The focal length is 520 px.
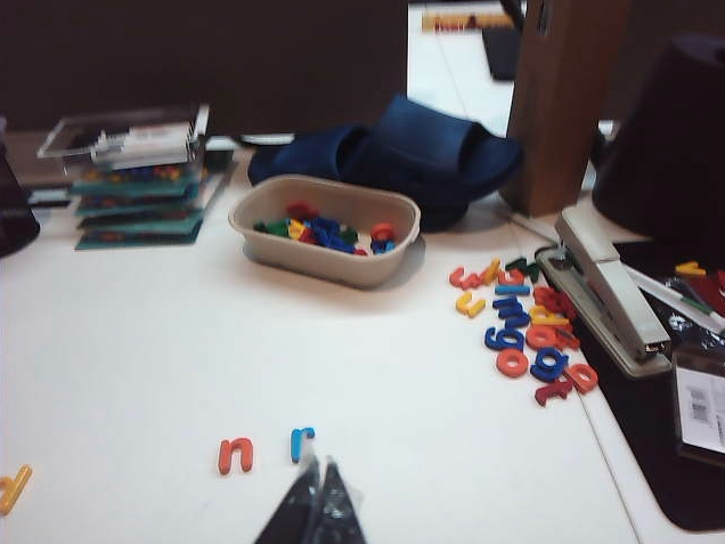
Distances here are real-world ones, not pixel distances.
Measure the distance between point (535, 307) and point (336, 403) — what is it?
0.198 meters

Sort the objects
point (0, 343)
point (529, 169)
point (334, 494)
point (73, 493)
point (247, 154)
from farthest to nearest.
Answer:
1. point (247, 154)
2. point (529, 169)
3. point (0, 343)
4. point (73, 493)
5. point (334, 494)

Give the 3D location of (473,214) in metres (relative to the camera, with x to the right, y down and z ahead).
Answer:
(0.127, -0.065, 0.591)

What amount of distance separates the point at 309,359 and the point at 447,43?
2.907 ft

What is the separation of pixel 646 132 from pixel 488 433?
0.350 meters

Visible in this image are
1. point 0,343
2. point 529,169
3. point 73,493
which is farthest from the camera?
point 529,169

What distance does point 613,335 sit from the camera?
1.391ft

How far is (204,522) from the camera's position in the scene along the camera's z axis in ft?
1.081

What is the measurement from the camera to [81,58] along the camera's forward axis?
2.119 ft

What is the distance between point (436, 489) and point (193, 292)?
0.295 meters

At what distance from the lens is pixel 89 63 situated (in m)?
0.650

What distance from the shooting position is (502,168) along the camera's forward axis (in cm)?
52.0

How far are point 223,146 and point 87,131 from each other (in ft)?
0.574

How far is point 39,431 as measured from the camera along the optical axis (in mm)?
388

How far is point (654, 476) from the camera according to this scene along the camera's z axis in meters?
0.339

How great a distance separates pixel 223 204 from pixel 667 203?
487 mm

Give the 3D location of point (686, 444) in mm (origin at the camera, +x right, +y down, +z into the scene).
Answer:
(213, 113, 340)

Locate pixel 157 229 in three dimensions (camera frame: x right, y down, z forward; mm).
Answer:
(-222, -46, 568)

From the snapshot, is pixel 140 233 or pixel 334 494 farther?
pixel 140 233

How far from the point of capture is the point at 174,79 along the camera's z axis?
0.666 meters

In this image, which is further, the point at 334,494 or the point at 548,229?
the point at 548,229

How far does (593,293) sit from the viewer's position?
460 mm

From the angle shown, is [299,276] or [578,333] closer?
[578,333]
